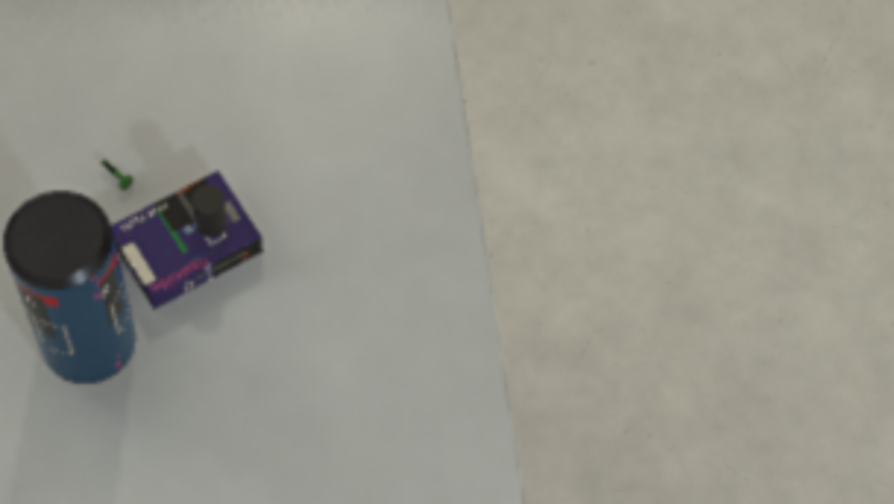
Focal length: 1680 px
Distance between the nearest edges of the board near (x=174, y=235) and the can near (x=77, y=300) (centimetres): 1.4 cm
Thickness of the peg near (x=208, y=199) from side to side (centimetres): 1.8 cm
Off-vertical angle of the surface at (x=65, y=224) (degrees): 90 deg
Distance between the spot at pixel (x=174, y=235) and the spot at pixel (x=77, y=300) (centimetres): 13.0 cm
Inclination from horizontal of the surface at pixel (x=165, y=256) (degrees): 0 deg
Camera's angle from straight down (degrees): 26 deg
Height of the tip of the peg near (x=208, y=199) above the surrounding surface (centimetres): 2.9 cm
